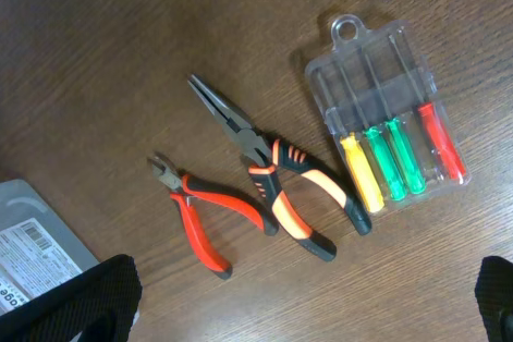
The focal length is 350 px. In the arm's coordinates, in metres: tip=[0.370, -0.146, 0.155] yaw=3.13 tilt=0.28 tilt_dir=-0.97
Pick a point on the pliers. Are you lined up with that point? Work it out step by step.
Pliers: at (269, 157)
Where the gripper would land: (342, 153)
Error right in the image ≈ -0.053 m
Error up in the image ≈ -0.007 m
Image right, in the arm's axes = (cos(yaw), sin(yaw)) = (cos(3.13), sin(3.13)) = (-1.000, 0.012)
Image up, in the arm's axes = (-sin(yaw), cos(yaw)) = (-0.012, -1.000)
Move = error right * image right + error up * image up = -0.053 * (-1.000, 0.012) + (-0.007) * (-0.012, -1.000) = (0.053, 0.006) m
Target = tip + move = (0.370, -0.146) + (0.053, 0.006) = (0.423, -0.140) m
Distance to move = sqrt(0.053^2 + 0.006^2) = 0.053 m
Lined up (within 0.02 m)? 0.053 >= 0.02, so no
